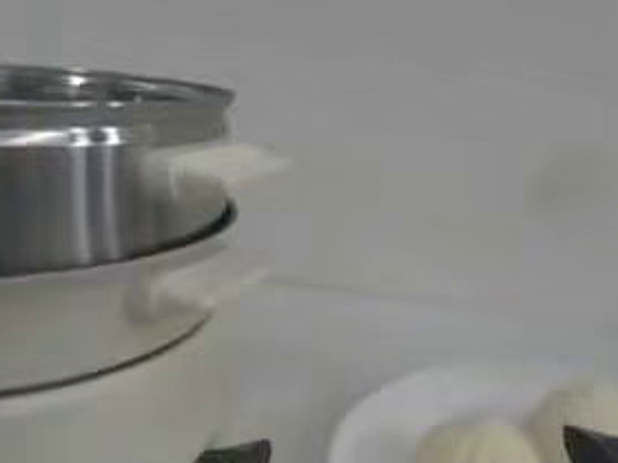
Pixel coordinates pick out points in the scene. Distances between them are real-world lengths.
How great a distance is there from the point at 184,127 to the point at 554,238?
1.502 ft

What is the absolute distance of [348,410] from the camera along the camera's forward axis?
54.6 centimetres

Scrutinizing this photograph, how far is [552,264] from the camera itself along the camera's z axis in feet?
2.332

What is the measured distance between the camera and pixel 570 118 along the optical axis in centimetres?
68.8

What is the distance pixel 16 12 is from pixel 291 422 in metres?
0.555

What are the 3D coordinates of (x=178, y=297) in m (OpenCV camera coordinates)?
(-0.064, 0.034, 0.374)

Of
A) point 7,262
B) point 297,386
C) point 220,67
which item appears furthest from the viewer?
point 220,67

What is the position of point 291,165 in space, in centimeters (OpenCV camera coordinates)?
(-1.6, -6.7, 76.5)

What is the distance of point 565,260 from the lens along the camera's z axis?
0.707 meters

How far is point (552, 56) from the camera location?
0.685 metres

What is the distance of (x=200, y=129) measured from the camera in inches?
14.97

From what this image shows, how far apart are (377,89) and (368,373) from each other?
0.942 feet

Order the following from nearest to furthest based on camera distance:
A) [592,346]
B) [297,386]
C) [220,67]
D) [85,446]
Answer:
[85,446] < [297,386] < [592,346] < [220,67]

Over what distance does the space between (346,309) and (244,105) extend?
234 millimetres

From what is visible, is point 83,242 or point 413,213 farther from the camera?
point 413,213

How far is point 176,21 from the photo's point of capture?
2.547 feet

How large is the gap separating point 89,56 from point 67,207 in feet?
1.718

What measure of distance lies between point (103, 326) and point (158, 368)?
0.044 meters

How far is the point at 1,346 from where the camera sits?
329 millimetres

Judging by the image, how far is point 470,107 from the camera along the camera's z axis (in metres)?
0.712

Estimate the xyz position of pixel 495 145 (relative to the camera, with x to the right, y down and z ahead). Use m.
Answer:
(0.184, -0.085, 0.710)

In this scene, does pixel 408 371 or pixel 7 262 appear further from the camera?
pixel 408 371

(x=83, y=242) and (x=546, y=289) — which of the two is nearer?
(x=83, y=242)
